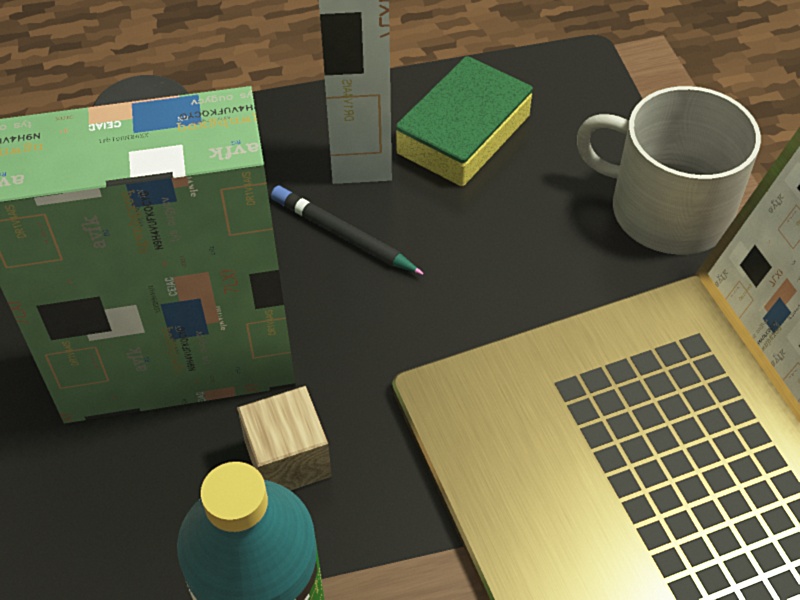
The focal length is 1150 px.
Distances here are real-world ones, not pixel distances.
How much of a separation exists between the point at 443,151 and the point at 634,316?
0.19 meters

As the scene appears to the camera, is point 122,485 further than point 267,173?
No

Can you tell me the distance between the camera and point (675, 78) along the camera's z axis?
966 millimetres

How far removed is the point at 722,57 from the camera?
2.14 meters

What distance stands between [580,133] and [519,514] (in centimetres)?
30.0

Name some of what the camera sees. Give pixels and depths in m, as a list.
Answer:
- box (143, 253): 0.646 m
- sponge (463, 120): 0.892 m

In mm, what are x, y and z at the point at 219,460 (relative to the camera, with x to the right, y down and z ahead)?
(-118, 105, 749)

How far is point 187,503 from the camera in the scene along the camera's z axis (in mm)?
731

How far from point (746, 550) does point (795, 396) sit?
0.377ft

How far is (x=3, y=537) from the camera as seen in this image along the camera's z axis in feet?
2.35

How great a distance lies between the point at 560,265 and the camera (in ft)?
2.77

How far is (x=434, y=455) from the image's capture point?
737 millimetres

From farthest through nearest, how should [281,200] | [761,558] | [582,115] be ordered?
[582,115], [281,200], [761,558]

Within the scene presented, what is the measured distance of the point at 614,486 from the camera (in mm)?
722

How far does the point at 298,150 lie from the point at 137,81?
0.14m

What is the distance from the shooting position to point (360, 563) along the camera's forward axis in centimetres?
70.5

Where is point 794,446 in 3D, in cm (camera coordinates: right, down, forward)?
(25.4, 9.4, 73.9)

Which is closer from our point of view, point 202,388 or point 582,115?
point 202,388
